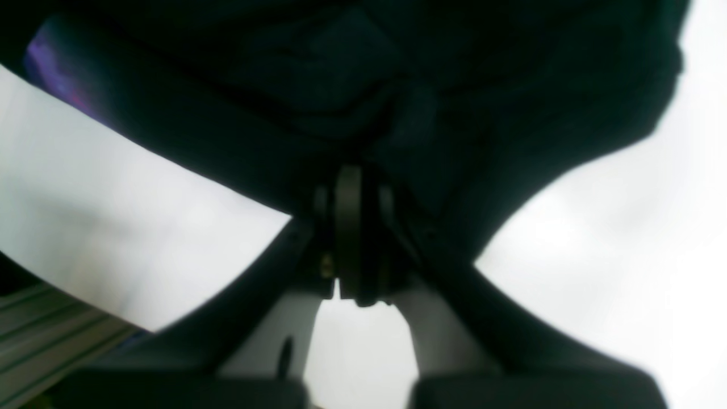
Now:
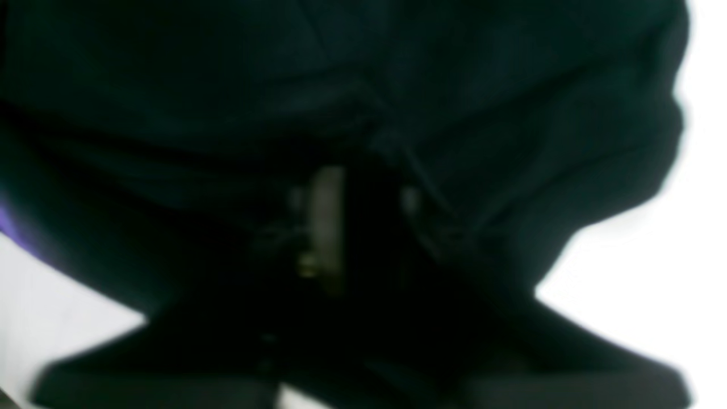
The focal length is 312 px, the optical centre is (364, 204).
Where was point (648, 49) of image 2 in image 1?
out of view
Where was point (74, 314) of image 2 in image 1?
[180, 193]
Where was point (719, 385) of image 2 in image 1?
out of view
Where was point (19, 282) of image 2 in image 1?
[130, 162]
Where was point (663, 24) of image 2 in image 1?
out of view
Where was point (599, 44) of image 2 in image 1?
out of view
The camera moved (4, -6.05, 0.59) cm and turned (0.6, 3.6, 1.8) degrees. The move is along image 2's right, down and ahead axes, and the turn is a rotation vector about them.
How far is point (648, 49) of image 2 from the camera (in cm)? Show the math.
In image 1: out of view, so can't triangulate
Depth by eye ~ 12.3 cm
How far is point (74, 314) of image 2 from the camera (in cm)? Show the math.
In image 1: (180, 193)
Lens distortion: small
With the camera's turn undone = (180, 193) rotated by (-0.6, -3.6, -1.8) degrees = (152, 202)
Parallax in y = 202 - 314 = -112 px
Pixels from centre = 202 - 204 = -2 px
Depth = (focal length * move down - pixels from centre * move ahead) / parallax = (312 * (-6.05) - (-2) * 0.59) / (-112) = (-1887.6 - (-1.18)) / (-112) = -1886.42 / (-112) = 16.8 cm
